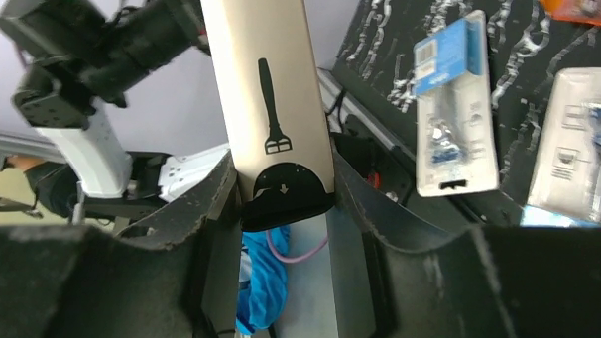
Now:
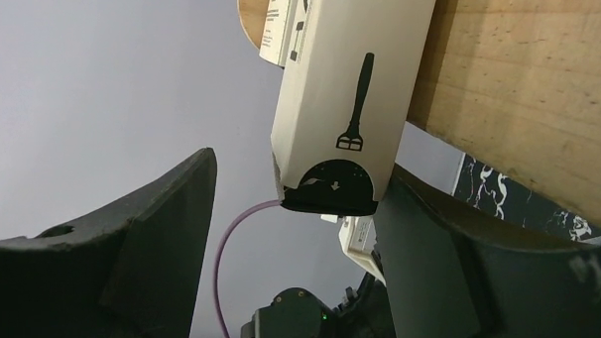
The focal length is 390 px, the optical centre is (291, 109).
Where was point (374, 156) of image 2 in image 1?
moved
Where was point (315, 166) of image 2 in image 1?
moved
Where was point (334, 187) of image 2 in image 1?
moved
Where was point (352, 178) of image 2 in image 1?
moved
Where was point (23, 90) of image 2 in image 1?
out of view
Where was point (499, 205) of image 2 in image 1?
[381, 26]
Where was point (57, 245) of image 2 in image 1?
on the gripper
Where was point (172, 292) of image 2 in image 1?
on the gripper
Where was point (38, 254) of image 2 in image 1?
on the gripper
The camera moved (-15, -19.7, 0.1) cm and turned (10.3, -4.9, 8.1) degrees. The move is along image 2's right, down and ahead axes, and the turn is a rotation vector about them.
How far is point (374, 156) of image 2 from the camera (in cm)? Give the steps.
Same point in image 1: it moved, so can't triangulate
Depth by eye ~ 10.9 cm
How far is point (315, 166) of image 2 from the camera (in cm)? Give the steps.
Same point in image 1: it moved, so can't triangulate
Depth by eye ~ 10.9 cm
